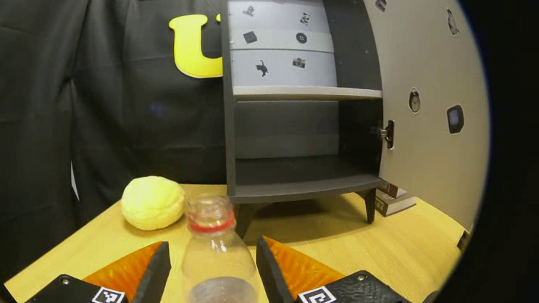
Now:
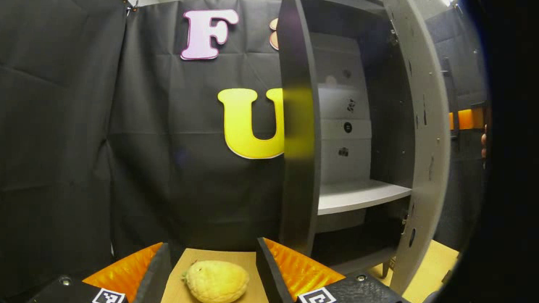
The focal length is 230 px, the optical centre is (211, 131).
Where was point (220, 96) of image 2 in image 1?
[171, 23]
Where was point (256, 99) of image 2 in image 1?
[205, 23]
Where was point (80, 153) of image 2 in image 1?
[45, 90]
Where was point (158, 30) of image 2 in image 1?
out of view
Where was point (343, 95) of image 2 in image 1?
[294, 8]
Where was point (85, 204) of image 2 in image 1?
[49, 140]
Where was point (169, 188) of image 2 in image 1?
[124, 115]
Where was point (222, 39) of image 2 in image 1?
out of view
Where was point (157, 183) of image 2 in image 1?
[113, 112]
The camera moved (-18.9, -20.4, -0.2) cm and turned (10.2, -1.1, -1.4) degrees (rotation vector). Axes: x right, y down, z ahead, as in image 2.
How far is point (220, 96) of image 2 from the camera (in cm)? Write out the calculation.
In image 1: (171, 23)
Lens distortion: too large to triangulate
Estimated depth ≈ 101.7 cm
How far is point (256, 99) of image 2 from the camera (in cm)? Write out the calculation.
In image 1: (205, 23)
Lens distortion: too large to triangulate
Estimated depth ≈ 100.2 cm
